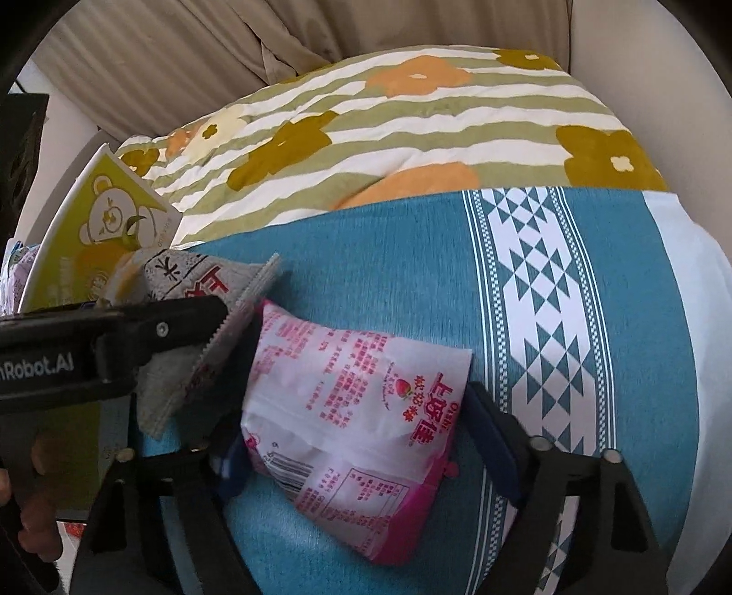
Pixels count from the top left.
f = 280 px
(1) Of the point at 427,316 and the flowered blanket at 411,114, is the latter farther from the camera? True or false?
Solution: true
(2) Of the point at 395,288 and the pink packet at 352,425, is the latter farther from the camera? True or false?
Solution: false
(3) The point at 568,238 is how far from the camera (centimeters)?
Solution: 12.6 cm
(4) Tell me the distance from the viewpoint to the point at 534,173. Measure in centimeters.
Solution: 34.5 cm
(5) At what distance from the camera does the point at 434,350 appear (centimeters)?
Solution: 11.1 cm
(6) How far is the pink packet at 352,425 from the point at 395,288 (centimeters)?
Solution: 7.8 cm
